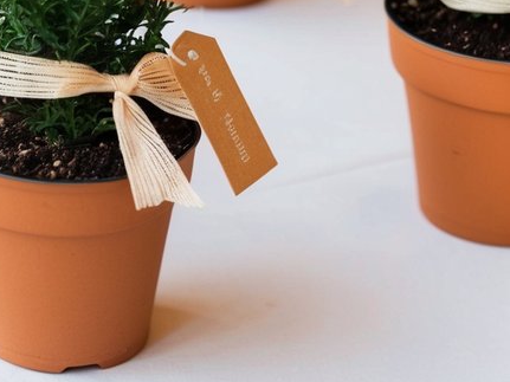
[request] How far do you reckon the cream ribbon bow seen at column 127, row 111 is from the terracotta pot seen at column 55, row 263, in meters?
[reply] About 0.066 meters.
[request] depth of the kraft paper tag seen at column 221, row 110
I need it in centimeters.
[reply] About 102.8 centimeters.
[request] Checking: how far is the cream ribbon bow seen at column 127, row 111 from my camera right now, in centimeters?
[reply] About 99.9 centimeters.
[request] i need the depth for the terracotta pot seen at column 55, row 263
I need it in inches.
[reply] About 39.7 inches.
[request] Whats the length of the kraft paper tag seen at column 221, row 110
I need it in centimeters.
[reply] About 6.6 centimeters.
